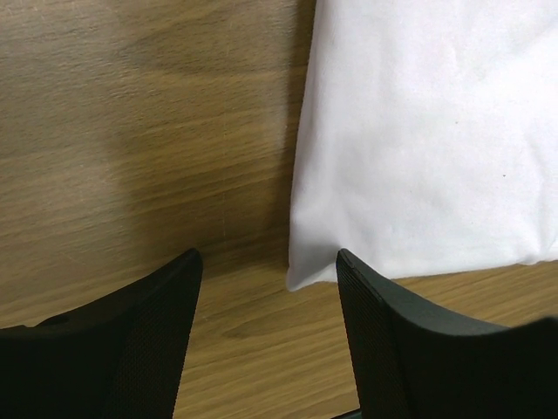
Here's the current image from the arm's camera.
the spot at (111,250) to the spot at (122,339) depth separation (inches) ... 2.6
the spot at (252,209) observed depth (inches) ... 5.9
camera-to-spot at (478,40) distance (inches) ... 5.2
the spot at (134,58)-the spot at (497,291) closer to camera ... spot at (134,58)
the spot at (467,282) depth (inches) ... 8.3
distance from the spot at (467,282) to the spot at (122,339) (inches) ... 8.0
